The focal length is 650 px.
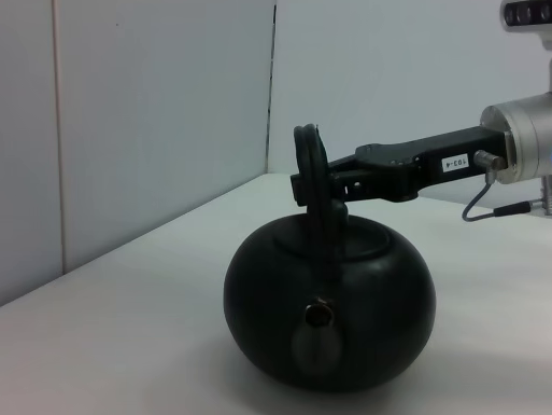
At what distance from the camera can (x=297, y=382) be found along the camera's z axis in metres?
0.40

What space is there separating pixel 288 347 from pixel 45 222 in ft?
0.85

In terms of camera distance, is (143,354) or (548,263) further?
(548,263)

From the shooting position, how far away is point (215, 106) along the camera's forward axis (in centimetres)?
75.3

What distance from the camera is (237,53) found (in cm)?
77.6

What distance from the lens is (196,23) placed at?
2.240ft

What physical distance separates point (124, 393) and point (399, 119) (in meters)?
0.54

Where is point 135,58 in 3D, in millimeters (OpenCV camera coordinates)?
(-131, -138, 601)

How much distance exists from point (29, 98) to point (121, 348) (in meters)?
0.20

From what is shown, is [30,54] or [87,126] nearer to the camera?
[30,54]

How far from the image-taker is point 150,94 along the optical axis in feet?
2.08

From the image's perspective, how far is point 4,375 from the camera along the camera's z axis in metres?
0.42

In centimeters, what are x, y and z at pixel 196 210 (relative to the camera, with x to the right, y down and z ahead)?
(-9.1, 0.4, 74.4)

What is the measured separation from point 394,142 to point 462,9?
0.576ft

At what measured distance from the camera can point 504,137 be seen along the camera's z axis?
43.4 centimetres

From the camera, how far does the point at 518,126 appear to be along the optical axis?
42.6 centimetres

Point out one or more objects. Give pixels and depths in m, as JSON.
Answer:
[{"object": "handle", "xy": [308, 154], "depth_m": 0.386}, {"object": "teapot", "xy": [329, 310], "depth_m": 0.371}]

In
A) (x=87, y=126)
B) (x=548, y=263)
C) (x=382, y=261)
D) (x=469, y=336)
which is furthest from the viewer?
(x=548, y=263)
